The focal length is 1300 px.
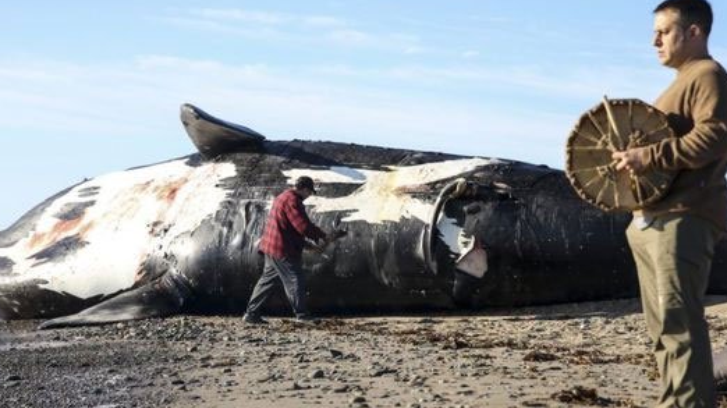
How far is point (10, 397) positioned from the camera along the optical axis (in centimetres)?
838

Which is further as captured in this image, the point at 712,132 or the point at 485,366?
the point at 485,366

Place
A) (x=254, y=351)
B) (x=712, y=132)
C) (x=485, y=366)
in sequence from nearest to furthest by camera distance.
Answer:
(x=712, y=132), (x=485, y=366), (x=254, y=351)

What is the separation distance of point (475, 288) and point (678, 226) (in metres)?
7.86

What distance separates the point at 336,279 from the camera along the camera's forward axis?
46.2 feet

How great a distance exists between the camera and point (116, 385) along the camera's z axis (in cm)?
888

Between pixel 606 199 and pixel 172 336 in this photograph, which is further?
pixel 172 336

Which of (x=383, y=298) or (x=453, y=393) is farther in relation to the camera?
(x=383, y=298)

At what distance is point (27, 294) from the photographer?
53.2ft

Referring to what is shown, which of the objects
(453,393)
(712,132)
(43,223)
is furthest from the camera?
(43,223)

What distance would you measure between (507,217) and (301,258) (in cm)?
226

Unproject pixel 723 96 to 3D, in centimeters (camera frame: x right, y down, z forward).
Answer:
(153, -46, 553)

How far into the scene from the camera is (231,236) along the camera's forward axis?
580 inches

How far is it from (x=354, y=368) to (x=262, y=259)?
5.64m

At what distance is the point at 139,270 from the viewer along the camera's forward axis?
50.2 ft

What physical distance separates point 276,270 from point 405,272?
1360 millimetres

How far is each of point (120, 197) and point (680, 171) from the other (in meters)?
11.6

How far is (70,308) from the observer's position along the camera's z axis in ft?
52.5

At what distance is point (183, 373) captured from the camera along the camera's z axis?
368 inches

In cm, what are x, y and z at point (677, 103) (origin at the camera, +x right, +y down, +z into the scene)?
(138, -44, 572)

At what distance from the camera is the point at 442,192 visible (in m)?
13.7

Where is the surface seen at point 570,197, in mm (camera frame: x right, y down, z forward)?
(2132, -72, 13403)

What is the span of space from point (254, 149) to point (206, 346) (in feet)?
15.0
